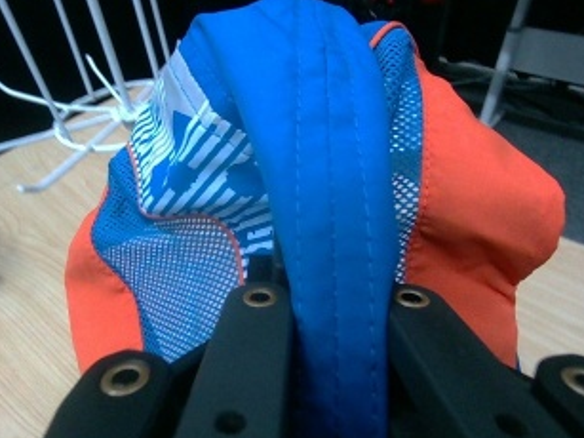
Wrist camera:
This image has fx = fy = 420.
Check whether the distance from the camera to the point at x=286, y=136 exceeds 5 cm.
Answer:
yes
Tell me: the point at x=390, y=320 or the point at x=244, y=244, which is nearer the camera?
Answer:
point at x=390, y=320
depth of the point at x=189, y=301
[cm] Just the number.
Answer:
13.3
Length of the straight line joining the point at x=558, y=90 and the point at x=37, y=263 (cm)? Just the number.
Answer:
212.1
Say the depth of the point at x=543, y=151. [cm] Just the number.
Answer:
157.5
